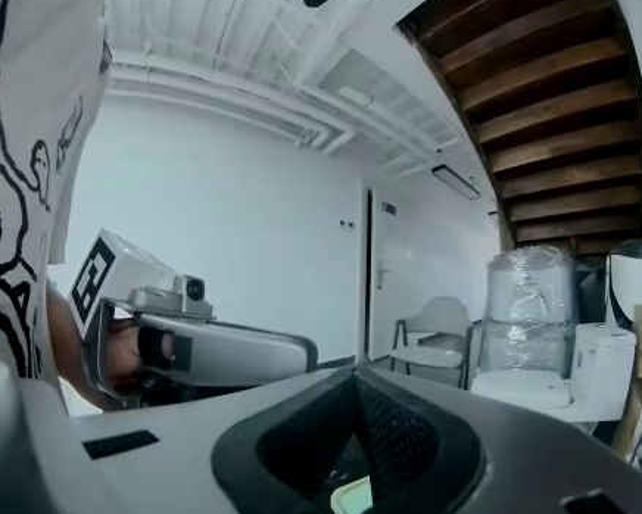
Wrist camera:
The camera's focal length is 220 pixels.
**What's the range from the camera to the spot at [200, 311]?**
It's roughly 0.5 ft from the lens.

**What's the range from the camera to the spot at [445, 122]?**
It's roughly 5.7 ft from the lens.

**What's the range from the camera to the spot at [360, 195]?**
It's roughly 8.2 ft from the lens.

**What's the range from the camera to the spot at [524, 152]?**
It's roughly 3.9 ft from the lens.

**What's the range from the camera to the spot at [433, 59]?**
It's roughly 3.6 ft from the lens.

